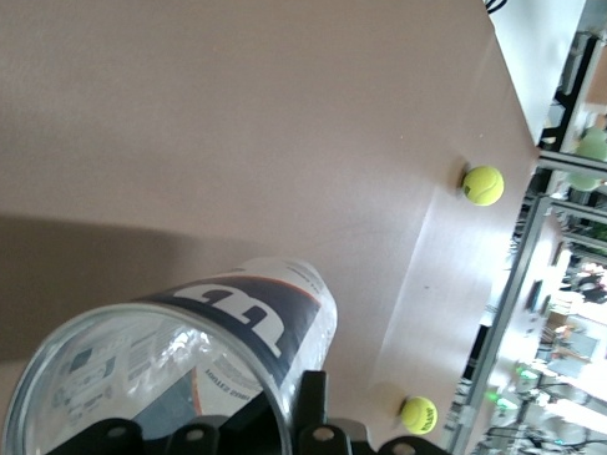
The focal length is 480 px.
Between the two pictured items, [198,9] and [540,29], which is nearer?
[198,9]

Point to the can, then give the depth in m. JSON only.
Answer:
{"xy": [172, 365], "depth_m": 0.204}

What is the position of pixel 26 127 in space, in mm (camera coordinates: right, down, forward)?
(-130, -47, 233)

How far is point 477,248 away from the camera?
1046 millimetres

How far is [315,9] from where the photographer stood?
37.6 cm

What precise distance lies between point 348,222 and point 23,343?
13.09 inches

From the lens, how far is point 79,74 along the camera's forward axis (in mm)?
245

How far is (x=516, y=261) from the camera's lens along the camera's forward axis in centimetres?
163.0

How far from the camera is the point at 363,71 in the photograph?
46.0 centimetres

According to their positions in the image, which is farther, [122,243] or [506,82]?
[506,82]

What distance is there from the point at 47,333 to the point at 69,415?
0.434ft

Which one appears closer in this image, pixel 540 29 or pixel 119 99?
pixel 119 99

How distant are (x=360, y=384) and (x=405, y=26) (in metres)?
0.477

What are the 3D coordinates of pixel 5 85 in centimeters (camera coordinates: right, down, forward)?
(-13.3, -6.3, 22.1)

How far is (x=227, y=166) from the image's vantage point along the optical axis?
0.348m

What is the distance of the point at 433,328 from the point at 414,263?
0.254 meters

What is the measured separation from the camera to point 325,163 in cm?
45.3

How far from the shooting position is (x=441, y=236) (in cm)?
80.5
